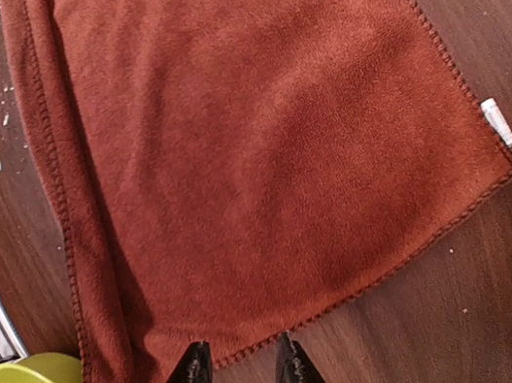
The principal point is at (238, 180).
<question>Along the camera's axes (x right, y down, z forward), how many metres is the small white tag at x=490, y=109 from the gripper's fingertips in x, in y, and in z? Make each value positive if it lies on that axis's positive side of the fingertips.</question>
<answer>(0.133, -0.093, 0.046)</answer>
